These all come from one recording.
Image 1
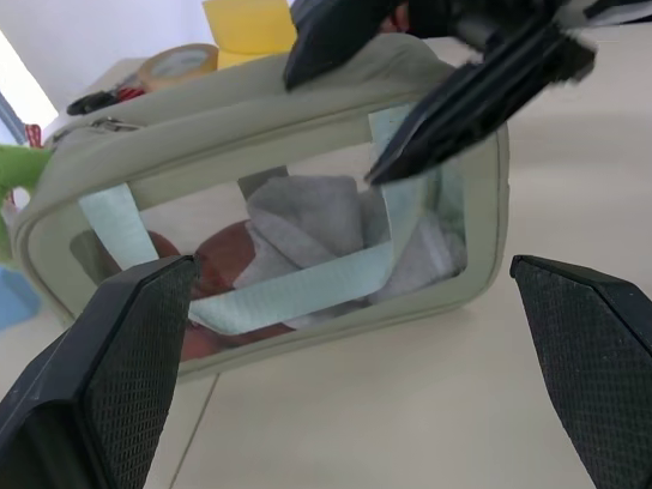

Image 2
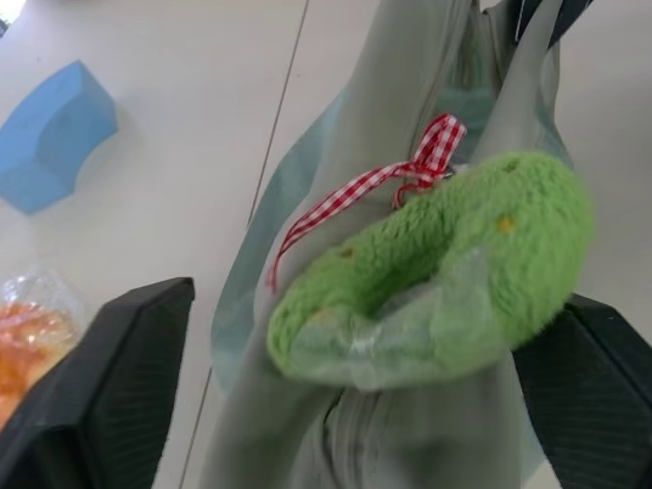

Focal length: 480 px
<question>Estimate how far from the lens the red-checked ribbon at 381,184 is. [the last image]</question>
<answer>0.119 metres</answer>
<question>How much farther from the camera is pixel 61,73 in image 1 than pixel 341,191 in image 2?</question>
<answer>0.675 metres</answer>
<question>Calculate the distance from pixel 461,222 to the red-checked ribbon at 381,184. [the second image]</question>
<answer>0.042 metres</answer>
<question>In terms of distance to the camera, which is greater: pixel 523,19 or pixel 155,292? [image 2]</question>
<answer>Pixel 523,19</answer>
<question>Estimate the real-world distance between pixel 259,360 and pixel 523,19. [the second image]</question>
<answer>0.152 metres</answer>
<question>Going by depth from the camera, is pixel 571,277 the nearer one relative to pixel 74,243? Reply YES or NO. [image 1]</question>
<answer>YES</answer>
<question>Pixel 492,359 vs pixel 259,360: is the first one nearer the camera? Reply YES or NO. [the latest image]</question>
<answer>YES</answer>
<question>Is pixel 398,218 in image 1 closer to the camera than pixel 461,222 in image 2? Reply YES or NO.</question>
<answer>NO</answer>
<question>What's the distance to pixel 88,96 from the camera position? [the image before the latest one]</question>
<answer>0.613 metres</answer>
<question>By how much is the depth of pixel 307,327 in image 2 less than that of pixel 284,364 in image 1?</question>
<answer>0.222 metres</answer>
